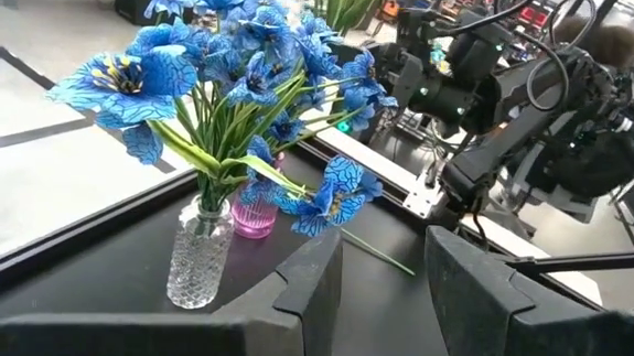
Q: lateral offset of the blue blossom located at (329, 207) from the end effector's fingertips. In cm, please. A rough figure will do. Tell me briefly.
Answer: Estimate: 2 centimeters left.
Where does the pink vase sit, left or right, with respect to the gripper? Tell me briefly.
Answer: Left, no doubt.
